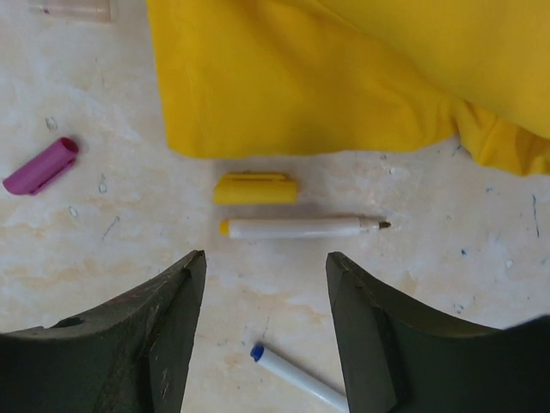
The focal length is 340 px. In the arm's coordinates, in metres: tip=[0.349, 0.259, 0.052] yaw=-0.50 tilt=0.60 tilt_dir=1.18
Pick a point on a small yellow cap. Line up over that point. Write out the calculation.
Small yellow cap: pixel (224, 225)
Going straight down, the gripper lands at: (270, 234)
Gap right in the picture ≈ -0.025 m
Gap up in the picture ≈ 0.004 m
Picture right, in the arm's axes = (cos(yaw), sin(yaw)) = (cos(-0.50), sin(-0.50)) = (0.878, -0.479)
Picture up, in the arm's axes = (-sin(yaw), cos(yaw)) = (0.479, 0.878)
Move = gap right · picture right + gap up · picture up = -0.025 · (0.878, -0.479) + 0.004 · (0.479, 0.878) = (-0.020, 0.015) m
Goal = tip + move = (0.349, 0.259) + (-0.020, 0.015) = (0.329, 0.274) m
Distance to move = √((-0.020)² + 0.015²) = 0.025 m
Lined up already (within 0.02 m)? 0.025 ≥ 0.02, so no
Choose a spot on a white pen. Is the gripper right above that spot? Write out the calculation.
White pen: pixel (352, 225)
Going straight down, the gripper lands at: (270, 234)
Gap right in the picture ≈ 0.041 m
Gap up in the picture ≈ 0.006 m
Picture right, in the arm's axes = (cos(yaw), sin(yaw)) = (cos(-0.50), sin(-0.50)) = (0.878, -0.479)
Picture up, in the arm's axes = (-sin(yaw), cos(yaw)) = (0.479, 0.878)
Move = gap right · picture right + gap up · picture up = 0.041 · (0.878, -0.479) + 0.006 · (0.479, 0.878) = (0.039, -0.014) m
Goal = tip + move = (0.349, 0.259) + (0.039, -0.014) = (0.388, 0.245) m
Distance to move = √(0.039² + (-0.014)²) = 0.041 m
Lined up (within 0.02 m)? 0.041 ≥ 0.02, so no
